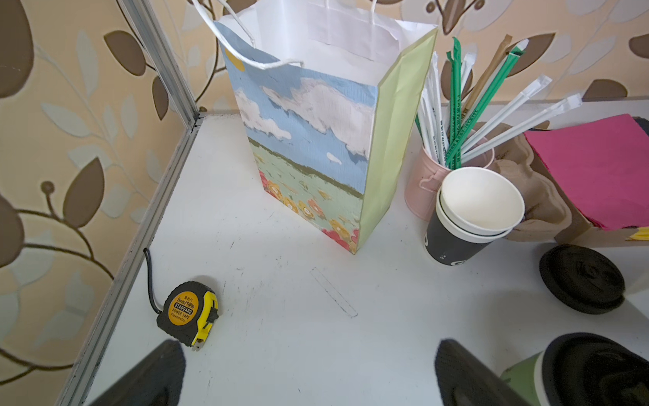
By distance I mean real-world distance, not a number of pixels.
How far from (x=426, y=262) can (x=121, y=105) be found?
59.2 centimetres

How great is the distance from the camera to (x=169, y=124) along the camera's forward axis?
603 mm

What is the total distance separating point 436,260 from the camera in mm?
403

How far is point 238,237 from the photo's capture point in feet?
1.426

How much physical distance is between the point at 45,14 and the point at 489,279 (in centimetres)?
70.7

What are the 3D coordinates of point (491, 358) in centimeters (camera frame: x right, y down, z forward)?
(20.7, 18.2, 32.9)

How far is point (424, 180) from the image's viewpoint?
388 mm

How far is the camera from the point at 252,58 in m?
0.254

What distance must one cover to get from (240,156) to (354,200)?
33.2cm

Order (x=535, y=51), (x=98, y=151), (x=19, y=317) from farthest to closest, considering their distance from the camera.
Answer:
(x=535, y=51), (x=98, y=151), (x=19, y=317)

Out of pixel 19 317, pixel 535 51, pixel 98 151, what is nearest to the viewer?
pixel 19 317

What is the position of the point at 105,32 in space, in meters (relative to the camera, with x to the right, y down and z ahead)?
(-0.375, -0.272, 0.427)

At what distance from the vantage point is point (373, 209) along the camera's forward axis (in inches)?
14.38

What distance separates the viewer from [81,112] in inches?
15.13

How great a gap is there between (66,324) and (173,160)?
14.08 inches

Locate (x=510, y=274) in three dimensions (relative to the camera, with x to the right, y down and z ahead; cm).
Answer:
(27.0, 9.9, 39.0)

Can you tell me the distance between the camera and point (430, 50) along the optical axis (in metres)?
0.254

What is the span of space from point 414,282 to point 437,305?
40mm

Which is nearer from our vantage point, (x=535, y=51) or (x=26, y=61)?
(x=26, y=61)

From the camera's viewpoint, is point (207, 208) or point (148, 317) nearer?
point (148, 317)

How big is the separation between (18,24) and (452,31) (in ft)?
2.242

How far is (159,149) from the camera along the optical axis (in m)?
0.567

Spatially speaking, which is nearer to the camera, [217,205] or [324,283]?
[324,283]
